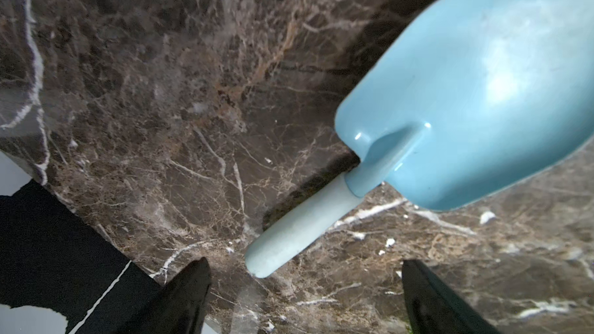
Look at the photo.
Horizontal and vertical move so the jaws point at the blue shovel located at column 492, row 87, in cm? Number only. Count right and down as positive.
Answer:
6.8, -6.9
How much more forward travel do the fingers need to be level with the blue shovel located at column 492, row 87, in cm? Number only.
Answer:
1.8
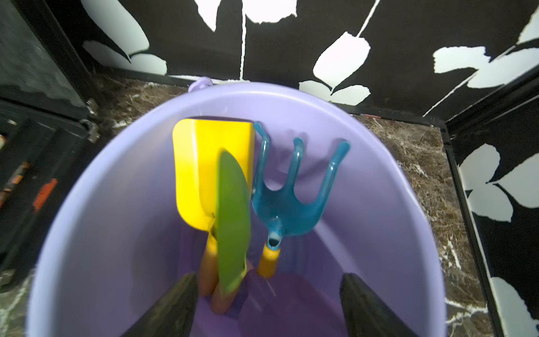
How much more forward travel do the fingers need to be level with the blue fork located at column 289, row 218, in cm? Number only.
Answer:
8.1
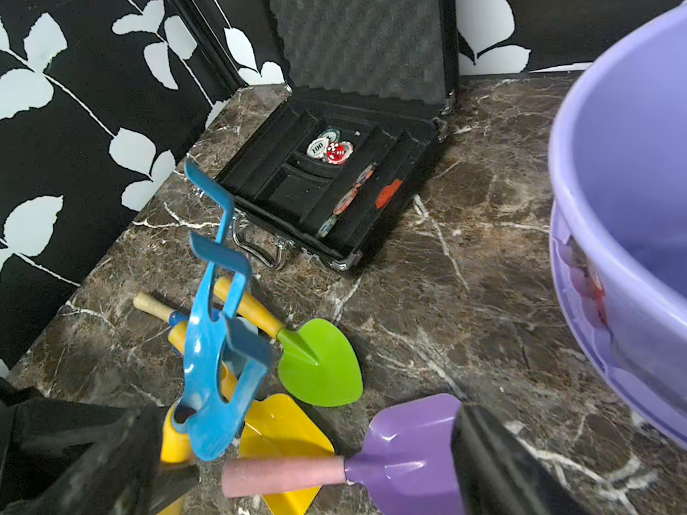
How much more forward travel do the fingers need to be level with the green shovel located at column 319, row 367, in cm? Number only.
Answer:
20.3
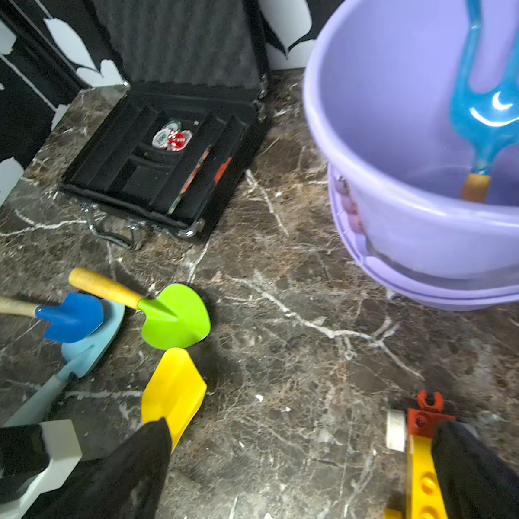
How much more forward travel do the fingers need to be level with the blue fork located at column 498, row 117, in cm? Number only.
Answer:
17.4
